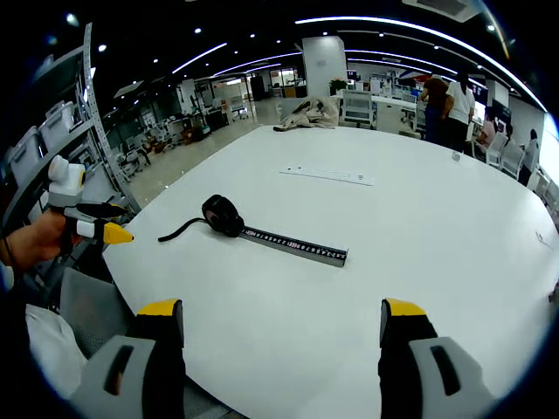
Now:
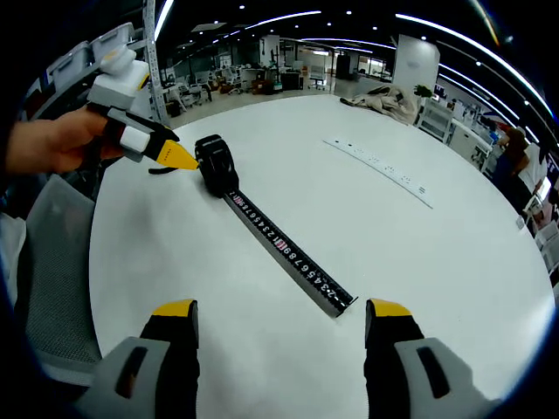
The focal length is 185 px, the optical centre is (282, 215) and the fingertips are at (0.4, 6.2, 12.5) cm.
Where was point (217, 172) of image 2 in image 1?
[229, 220]
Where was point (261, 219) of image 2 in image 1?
[273, 237]
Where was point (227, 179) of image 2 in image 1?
[237, 222]
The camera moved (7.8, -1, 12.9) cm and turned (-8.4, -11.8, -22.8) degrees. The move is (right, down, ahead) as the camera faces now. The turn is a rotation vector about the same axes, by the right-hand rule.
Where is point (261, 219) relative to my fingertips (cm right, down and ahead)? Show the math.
In image 1: (273, 237)
Lens distortion: small
Corrected for the turn = (273, 237) rotated by (8.4, 11.8, 22.8) degrees = (308, 213)
Parallax in x = 308 - 261 = 47 px
Pixels from centre = 308 - 282 = 26 px
Depth = (focal length · move right - pixels from centre · move ahead) / parallax = (185 · 7.8 - 26 · 12.9) / 47 = (1443 - 335.4) / 47 = 1107.6 / 47 = 23.6 cm
Right of the camera = (x - centre x) · depth / focal length = (261 - 282) · 23.6 / 185 = -2.7 cm
Down from the camera = (y - centre y) · depth / focal length = (219 - 215) · 23.6 / 185 = 0.5 cm
Offset = (right, down, depth) - fingertips = (-2.7, 0.5, 23.6) - (0.4, 6.2, 12.5) = (-3.1, -5.7, 11.1) cm
Would the fingertips close on that exact spot? no
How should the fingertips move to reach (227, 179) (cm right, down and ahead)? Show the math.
In image 1: (237, 222)
Lens distortion: small
Corrected for the turn = (237, 222) rotated by (8.4, 11.8, 22.8) degrees = (281, 185)
Parallax in x = 281 - 227 = 54 px
Pixels from centre = 281 - 282 = -1 px
Depth = (focal length · move right - pixels from centre · move ahead) / parallax = (185 · 7.8 - (-1) · 12.9) / 54 = (1443 - (-12.9)) / 54 = 1455.9 / 54 = 27.0 cm
Right of the camera ≈ -8.4 cm
Down from the camera ≈ -5.5 cm
Offset = (right, down, depth) - fingertips = (-8.4, -5.5, 27.0) - (0.4, 6.2, 12.5) = (-8.8, -11.7, 14.5) cm
Would the fingertips close on that exact spot? no
